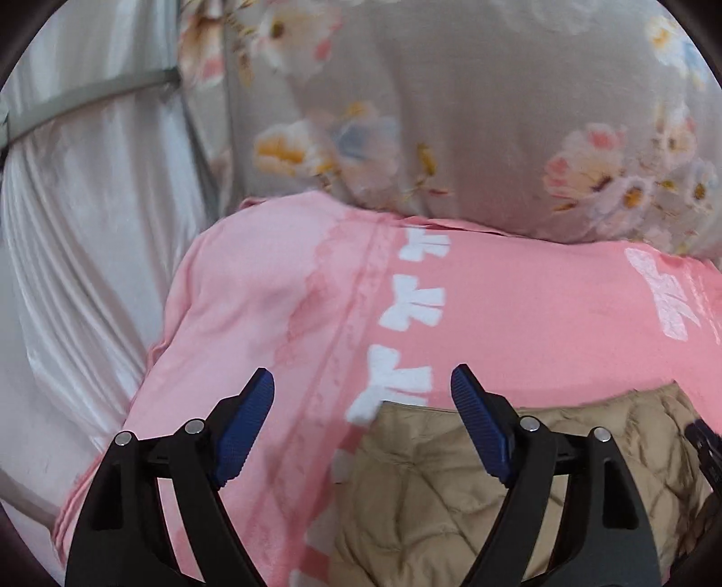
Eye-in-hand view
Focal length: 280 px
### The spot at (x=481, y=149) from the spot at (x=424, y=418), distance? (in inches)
It's about 16.0 inches.

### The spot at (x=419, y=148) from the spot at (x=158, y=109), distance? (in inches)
It's about 18.1 inches.

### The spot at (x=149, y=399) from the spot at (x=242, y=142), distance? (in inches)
It's about 18.4 inches.

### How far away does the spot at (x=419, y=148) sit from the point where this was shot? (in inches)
16.5 inches or so.

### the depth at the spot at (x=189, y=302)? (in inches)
About 15.0 inches from the camera.

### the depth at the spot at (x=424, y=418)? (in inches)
The spot at (x=424, y=418) sits about 9.2 inches away.

